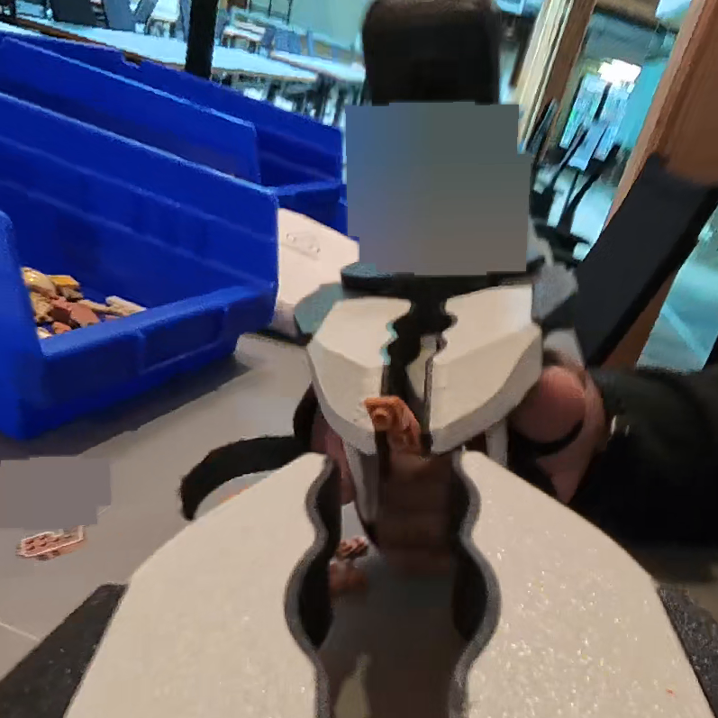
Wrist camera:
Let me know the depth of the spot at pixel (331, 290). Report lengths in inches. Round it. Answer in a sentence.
The depth of the spot at pixel (331, 290) is 11 in.
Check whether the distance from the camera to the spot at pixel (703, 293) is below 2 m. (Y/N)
N
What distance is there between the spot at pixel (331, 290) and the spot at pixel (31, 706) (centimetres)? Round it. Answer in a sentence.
The vector from the spot at pixel (331, 290) to the spot at pixel (31, 706) has a length of 21 cm.
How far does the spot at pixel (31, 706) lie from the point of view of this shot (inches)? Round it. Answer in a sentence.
In camera coordinates, the spot at pixel (31, 706) has a depth of 3 in.
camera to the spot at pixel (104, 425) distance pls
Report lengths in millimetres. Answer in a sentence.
The spot at pixel (104, 425) is at a depth of 371 mm.
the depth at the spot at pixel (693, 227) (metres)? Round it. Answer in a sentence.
The spot at pixel (693, 227) sits 0.96 m from the camera.
